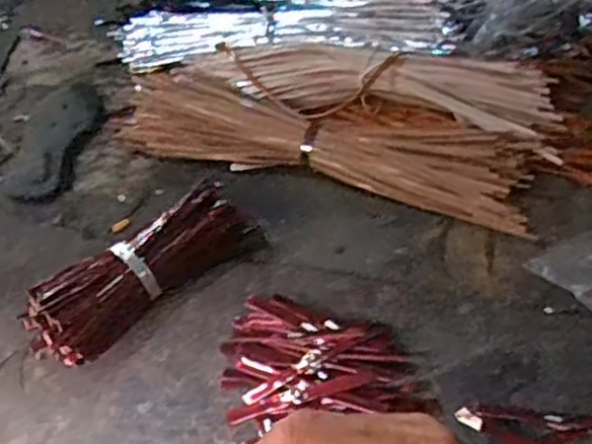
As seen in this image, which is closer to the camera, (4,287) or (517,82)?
(4,287)

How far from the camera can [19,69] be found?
3.748 feet

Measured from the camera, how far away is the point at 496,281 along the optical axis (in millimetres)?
813

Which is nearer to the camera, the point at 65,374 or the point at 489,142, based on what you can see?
the point at 65,374

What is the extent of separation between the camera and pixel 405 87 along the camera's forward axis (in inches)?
38.12

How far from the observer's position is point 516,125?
3.130ft

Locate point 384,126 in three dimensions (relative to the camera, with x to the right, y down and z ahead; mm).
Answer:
(116, -125, 963)

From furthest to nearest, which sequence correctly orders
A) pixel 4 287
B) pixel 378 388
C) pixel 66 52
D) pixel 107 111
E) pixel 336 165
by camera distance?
pixel 66 52 → pixel 107 111 → pixel 336 165 → pixel 4 287 → pixel 378 388

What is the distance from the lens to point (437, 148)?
948mm

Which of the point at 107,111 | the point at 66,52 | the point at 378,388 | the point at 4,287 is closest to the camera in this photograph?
the point at 378,388

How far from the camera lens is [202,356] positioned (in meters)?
0.771

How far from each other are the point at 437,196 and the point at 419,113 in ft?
0.411

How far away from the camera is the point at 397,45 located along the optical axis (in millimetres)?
969

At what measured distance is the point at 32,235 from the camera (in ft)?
2.902

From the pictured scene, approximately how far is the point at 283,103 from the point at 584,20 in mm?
433

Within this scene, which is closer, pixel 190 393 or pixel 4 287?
pixel 190 393

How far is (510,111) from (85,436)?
659 mm

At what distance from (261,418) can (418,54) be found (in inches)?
20.73

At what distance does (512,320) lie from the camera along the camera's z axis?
2.563ft

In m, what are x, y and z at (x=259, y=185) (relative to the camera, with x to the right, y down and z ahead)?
(-0.047, -0.046, 0.937)

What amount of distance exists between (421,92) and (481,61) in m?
0.092

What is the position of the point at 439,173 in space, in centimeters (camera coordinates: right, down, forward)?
(18.1, -6.2, 92.7)

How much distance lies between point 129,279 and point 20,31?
26.78 inches
